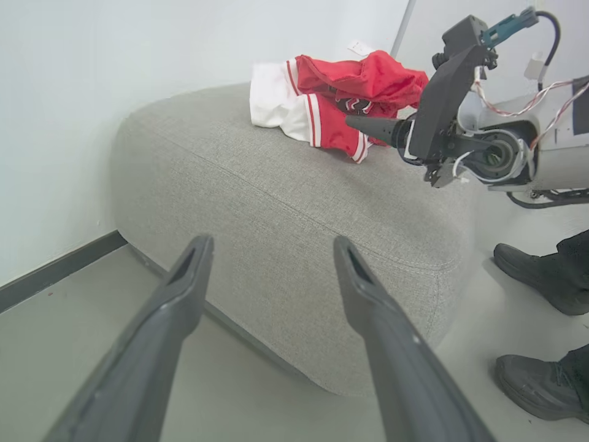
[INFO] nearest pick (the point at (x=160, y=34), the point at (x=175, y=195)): The point at (x=175, y=195).
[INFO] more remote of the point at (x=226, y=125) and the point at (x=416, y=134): The point at (x=226, y=125).
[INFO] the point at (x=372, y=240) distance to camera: 340 mm.
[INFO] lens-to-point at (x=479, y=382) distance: 592 mm.
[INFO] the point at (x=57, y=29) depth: 368 mm.
